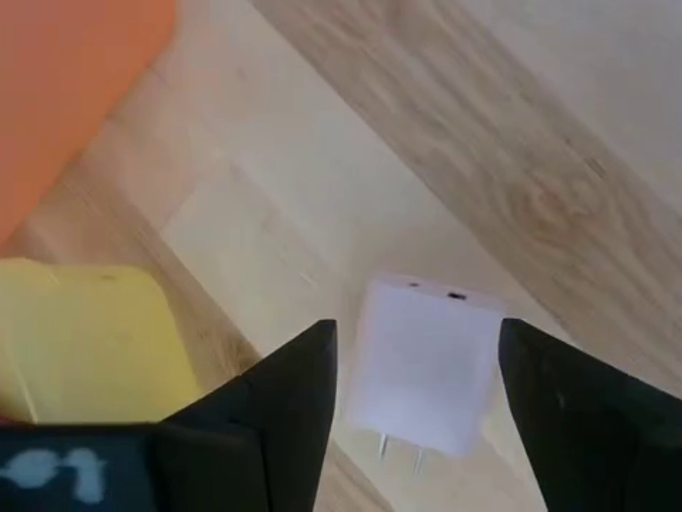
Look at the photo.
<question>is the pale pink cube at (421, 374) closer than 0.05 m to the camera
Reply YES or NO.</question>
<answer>NO</answer>
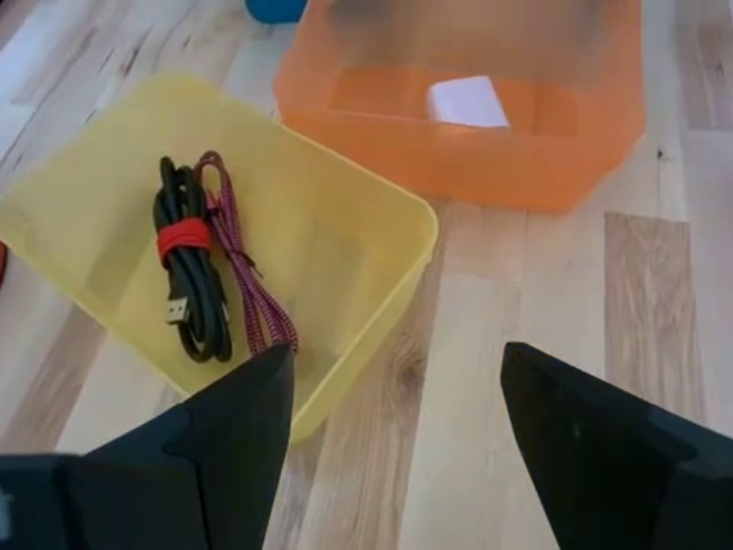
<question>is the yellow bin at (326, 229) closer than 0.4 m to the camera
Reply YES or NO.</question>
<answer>YES</answer>
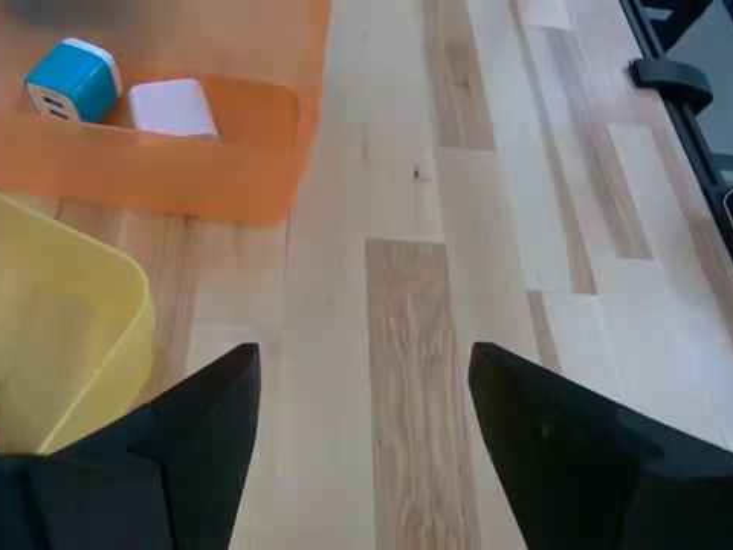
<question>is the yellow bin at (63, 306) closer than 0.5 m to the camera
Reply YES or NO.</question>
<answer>YES</answer>
